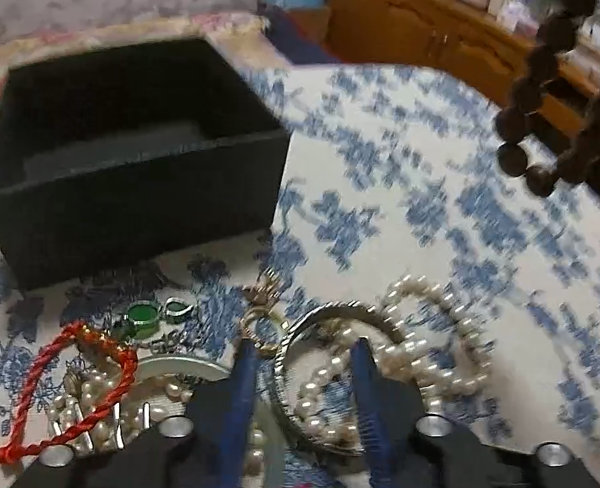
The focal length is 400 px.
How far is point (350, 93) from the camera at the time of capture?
1.092ft

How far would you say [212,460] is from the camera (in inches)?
2.76

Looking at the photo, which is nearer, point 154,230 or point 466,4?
point 154,230

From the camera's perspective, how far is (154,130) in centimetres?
24.7

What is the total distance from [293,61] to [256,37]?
186 mm

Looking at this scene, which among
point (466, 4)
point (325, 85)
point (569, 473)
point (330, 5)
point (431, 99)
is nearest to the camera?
point (569, 473)

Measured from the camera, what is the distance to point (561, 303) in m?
0.209

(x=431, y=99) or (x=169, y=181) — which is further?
(x=431, y=99)

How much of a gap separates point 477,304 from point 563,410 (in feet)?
0.246

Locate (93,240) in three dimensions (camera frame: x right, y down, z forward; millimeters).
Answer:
(-85, -2, 151)

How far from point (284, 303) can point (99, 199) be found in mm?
89

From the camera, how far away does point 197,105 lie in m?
0.251

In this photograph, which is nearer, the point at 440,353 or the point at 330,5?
the point at 440,353

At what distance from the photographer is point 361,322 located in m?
0.171

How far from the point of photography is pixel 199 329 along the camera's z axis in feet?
0.521

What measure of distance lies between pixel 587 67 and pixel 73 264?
1654 millimetres

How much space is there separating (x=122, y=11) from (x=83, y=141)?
6.370 feet

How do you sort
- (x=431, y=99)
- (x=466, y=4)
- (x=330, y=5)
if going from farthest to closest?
(x=330, y=5) → (x=466, y=4) → (x=431, y=99)

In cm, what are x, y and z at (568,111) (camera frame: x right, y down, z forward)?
(83.2, -41.8, 100.3)

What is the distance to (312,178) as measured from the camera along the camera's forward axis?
0.241 meters

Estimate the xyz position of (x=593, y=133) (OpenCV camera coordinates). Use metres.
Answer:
(0.097, -0.037, 0.104)

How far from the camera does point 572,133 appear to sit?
100.9cm

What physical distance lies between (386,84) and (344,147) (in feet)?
0.461
